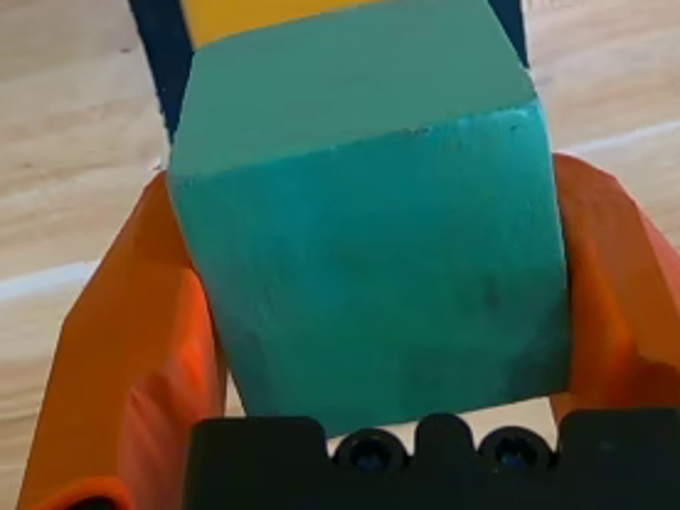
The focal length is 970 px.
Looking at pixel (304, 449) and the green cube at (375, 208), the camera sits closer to pixel (304, 449).
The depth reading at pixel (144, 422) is 99 mm.
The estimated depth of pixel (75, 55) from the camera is 252 mm.
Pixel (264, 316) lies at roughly 116 mm from the camera.
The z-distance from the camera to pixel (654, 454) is 81 mm.
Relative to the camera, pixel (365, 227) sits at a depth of 110 mm.
